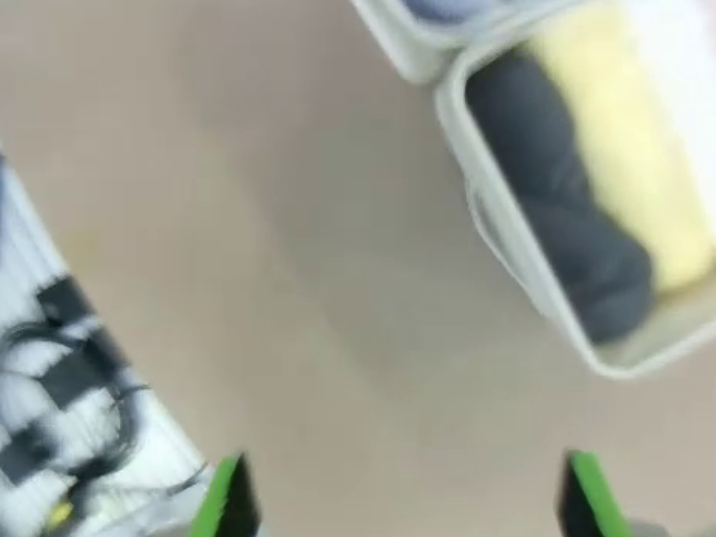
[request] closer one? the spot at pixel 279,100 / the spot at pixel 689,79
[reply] spot at pixel 689,79
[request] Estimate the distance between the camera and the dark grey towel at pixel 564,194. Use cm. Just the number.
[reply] 32.5
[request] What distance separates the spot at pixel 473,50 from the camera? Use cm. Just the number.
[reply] 27.4
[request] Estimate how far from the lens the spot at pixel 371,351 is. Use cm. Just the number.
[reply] 46.0
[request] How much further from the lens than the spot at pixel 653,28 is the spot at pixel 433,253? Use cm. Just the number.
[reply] 12.0
